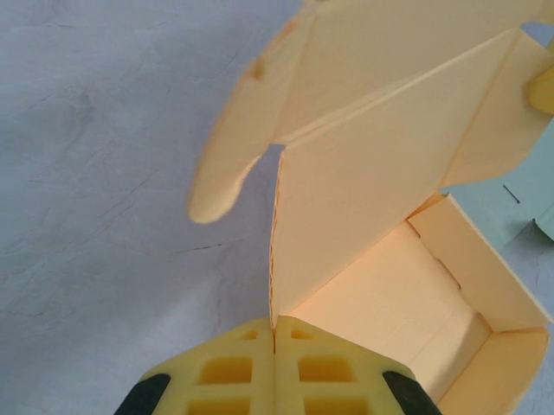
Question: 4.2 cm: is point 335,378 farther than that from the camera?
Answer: yes

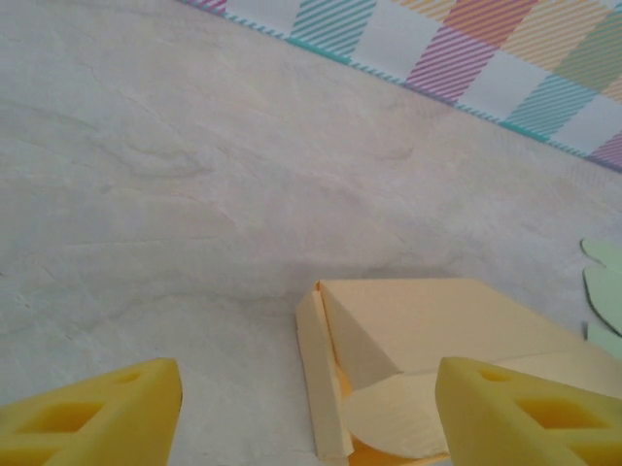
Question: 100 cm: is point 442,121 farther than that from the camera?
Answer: no

